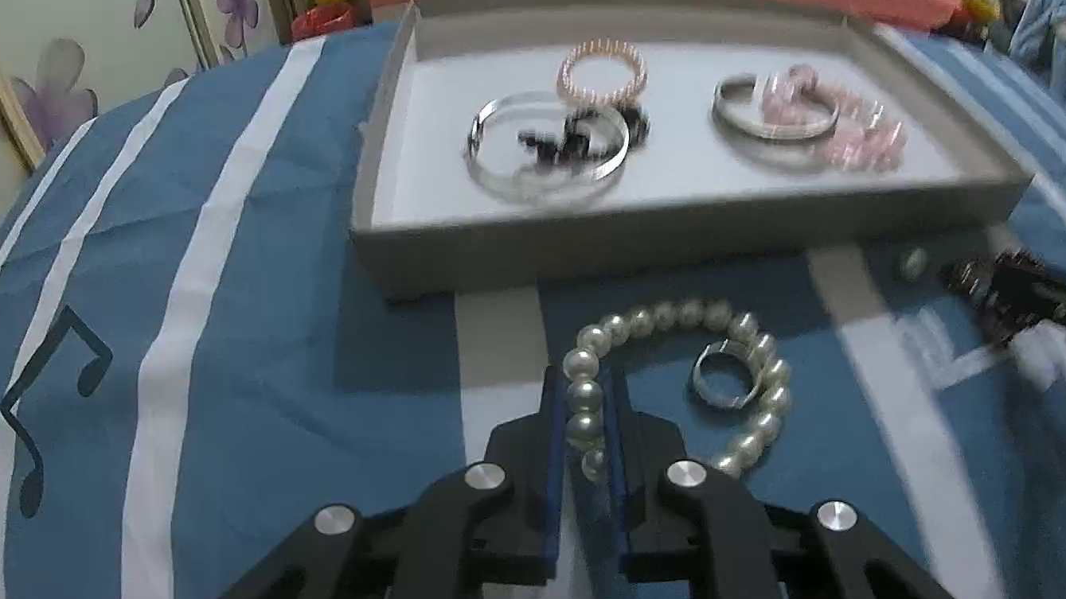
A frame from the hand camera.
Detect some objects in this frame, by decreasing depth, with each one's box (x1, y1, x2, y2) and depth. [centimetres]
1. pearl bracelet: [556, 39, 647, 107]; 27.2 cm
2. silver ring: [713, 74, 840, 142]; 24.6 cm
3. silver bangle: [465, 91, 631, 189]; 23.6 cm
4. black hair clip: [518, 111, 616, 166]; 20.5 cm
5. pearl bracelet: [562, 298, 791, 482]; 11.5 cm

